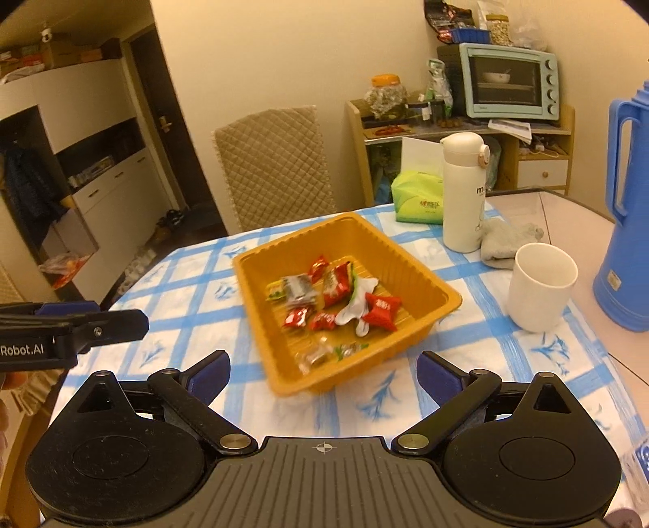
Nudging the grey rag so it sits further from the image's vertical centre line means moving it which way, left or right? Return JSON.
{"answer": "right"}

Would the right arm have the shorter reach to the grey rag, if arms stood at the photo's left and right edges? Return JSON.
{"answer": "yes"}

